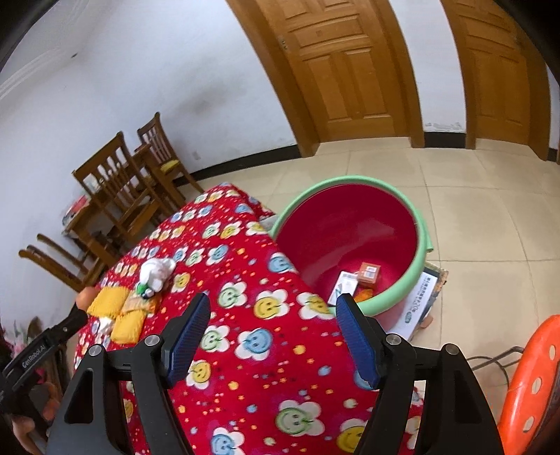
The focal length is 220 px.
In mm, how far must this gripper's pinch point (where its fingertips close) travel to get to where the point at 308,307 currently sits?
81

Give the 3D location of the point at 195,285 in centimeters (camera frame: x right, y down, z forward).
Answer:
(-11.2, 6.6, 28.8)

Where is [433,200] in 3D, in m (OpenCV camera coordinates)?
(0.811, -0.199, 0.878)

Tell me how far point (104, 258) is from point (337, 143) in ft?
6.348

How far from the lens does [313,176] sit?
4.728 feet

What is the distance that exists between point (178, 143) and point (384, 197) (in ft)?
7.571

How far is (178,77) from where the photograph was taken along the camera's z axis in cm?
137.3

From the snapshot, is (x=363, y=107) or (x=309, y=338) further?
(x=363, y=107)

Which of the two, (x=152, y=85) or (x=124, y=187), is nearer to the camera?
(x=124, y=187)

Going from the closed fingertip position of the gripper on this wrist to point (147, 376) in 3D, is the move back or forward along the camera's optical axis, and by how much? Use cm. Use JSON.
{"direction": "back", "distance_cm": 7.7}

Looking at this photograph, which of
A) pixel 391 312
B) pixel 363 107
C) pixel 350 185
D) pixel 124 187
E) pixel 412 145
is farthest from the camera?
pixel 363 107

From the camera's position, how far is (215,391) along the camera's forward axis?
17.0 centimetres

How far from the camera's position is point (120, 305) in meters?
0.318

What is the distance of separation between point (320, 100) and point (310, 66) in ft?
1.007

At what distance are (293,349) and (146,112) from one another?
2.576m

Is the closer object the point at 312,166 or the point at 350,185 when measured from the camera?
the point at 350,185

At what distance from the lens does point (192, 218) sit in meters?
0.446

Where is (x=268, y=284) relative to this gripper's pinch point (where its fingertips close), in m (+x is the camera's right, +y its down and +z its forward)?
(-0.009, 0.014, 0.111)

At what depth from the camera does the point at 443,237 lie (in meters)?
0.731

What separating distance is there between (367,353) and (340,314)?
35mm

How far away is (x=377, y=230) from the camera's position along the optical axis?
0.388 m

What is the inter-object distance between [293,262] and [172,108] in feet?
6.862

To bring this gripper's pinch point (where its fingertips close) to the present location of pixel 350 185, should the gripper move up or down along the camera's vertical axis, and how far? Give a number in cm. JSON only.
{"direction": "up", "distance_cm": 12.9}

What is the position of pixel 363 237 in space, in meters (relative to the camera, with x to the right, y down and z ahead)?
(0.182, -0.004, 0.424)

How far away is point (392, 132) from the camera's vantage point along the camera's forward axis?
54.49 inches

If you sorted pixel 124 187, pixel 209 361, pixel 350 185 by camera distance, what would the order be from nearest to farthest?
pixel 209 361 < pixel 350 185 < pixel 124 187

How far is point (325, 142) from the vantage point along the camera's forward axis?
68.06 inches
